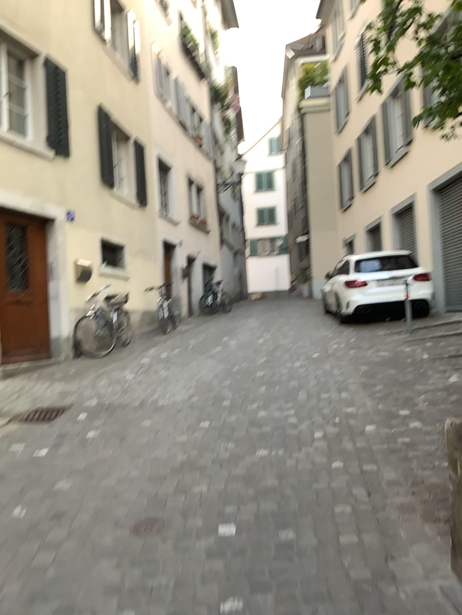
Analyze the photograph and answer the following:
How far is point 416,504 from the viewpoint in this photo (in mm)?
2639

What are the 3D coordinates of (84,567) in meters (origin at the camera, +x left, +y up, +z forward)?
(0.68, -1.20, 2.36)

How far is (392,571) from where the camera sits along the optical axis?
212cm

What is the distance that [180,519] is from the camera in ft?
8.92

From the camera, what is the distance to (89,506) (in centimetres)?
296

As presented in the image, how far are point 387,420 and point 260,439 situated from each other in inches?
39.6

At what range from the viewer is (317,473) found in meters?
3.13

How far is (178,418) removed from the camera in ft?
14.7

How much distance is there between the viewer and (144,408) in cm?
486

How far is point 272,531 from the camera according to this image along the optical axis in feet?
8.27

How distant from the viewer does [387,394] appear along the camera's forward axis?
4629 millimetres

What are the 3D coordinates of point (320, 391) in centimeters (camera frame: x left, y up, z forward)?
(-85, -83, 495)

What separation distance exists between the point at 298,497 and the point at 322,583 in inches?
30.0

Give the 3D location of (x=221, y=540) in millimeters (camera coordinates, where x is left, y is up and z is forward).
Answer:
(51, -1130, 2473)

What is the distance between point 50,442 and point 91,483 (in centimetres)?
97

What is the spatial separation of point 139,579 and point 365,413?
2.47m
